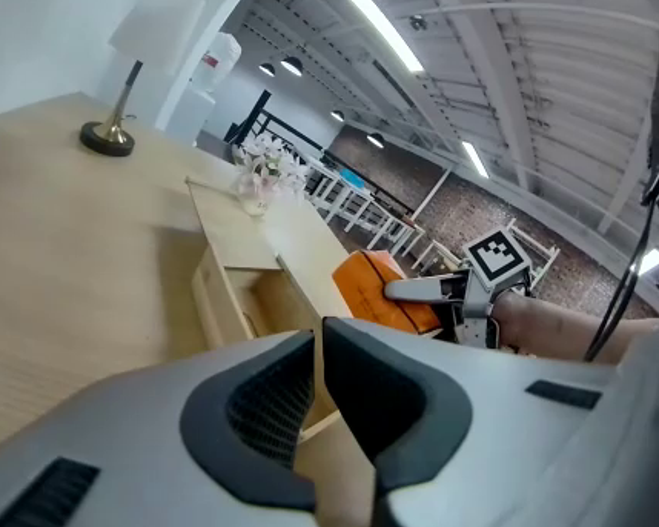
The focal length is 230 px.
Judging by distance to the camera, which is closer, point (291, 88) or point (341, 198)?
point (341, 198)

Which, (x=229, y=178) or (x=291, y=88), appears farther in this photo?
(x=291, y=88)

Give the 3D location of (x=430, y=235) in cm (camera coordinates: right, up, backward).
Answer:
(212.5, 52.2, -464.7)

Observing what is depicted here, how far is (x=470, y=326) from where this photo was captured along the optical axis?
0.269 meters

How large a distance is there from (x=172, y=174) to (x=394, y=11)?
3.287m

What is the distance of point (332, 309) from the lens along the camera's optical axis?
48.7 centimetres

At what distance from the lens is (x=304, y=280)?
50.8 centimetres

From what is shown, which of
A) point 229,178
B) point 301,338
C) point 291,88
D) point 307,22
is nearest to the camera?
point 301,338

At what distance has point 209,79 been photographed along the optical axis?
1.177 m

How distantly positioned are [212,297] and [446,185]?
17.251 feet

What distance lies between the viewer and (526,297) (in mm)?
254

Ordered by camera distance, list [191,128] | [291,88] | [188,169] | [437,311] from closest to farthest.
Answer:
[437,311] → [188,169] → [191,128] → [291,88]

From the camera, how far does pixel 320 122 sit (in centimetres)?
448.4

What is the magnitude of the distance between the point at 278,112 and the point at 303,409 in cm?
545.6

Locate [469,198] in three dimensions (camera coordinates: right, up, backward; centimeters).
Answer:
(290.8, 121.8, -426.6)

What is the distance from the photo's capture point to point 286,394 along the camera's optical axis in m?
0.091

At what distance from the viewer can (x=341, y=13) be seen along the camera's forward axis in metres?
2.022

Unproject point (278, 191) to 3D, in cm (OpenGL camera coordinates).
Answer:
(-11.7, 16.4, -50.5)

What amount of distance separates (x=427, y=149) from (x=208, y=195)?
5.276 m

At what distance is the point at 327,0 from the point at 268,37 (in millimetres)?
2483

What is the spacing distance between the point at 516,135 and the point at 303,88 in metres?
4.270

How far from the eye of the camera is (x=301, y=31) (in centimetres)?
305.5

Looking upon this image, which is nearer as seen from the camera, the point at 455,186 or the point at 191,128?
the point at 191,128
